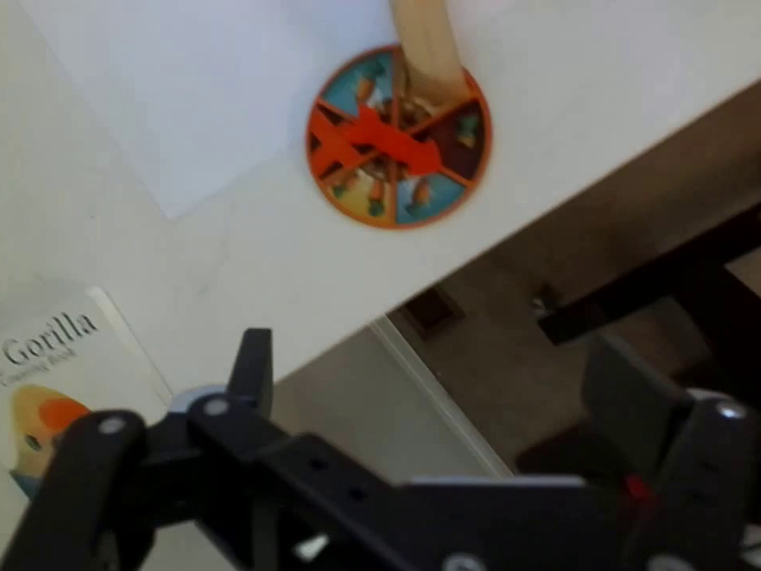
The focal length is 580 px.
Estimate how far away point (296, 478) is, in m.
0.087
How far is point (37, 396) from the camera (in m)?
0.419
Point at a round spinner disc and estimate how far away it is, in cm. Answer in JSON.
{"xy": [432, 198], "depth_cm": 31.4}
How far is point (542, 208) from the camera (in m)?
0.306
